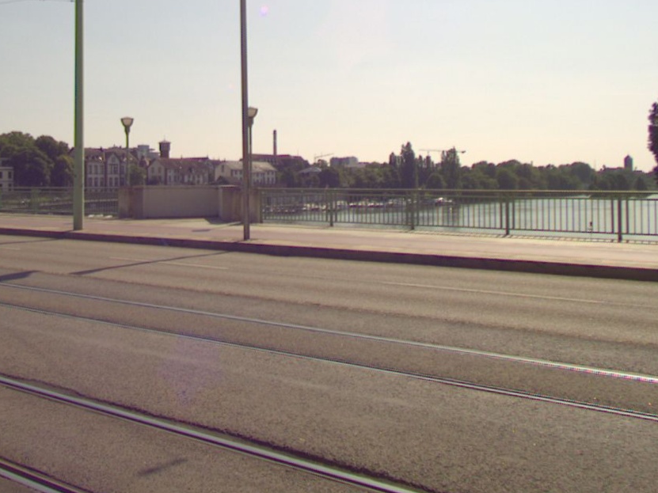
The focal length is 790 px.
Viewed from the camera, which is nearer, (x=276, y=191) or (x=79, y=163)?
(x=79, y=163)

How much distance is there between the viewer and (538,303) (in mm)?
10281

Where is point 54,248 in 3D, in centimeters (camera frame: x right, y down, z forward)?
(-629, 11, 1754)

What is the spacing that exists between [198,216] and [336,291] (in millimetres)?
16732

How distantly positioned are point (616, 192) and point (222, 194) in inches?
463

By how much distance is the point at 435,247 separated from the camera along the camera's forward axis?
16.9m

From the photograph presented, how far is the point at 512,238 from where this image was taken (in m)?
18.9

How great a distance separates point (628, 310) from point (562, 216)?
10.0 m

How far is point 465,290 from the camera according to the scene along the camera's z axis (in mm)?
11380

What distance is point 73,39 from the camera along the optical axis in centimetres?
2109

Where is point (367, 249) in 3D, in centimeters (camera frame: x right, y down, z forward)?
(72, 4, 1635)

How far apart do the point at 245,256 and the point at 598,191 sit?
8.13 meters

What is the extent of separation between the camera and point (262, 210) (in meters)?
23.7

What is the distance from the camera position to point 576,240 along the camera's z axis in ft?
60.0

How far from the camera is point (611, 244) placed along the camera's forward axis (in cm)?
1736

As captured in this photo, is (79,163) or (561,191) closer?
(561,191)

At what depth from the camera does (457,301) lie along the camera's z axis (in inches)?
395

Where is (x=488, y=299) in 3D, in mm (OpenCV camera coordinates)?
(1922, 619, 10490)

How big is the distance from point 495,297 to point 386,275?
277 centimetres

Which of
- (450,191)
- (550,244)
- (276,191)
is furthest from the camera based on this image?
(276,191)

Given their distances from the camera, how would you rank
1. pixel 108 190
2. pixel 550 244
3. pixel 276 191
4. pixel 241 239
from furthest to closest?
pixel 108 190 → pixel 276 191 → pixel 241 239 → pixel 550 244

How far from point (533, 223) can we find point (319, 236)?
4.99m

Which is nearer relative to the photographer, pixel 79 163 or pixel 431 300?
pixel 431 300
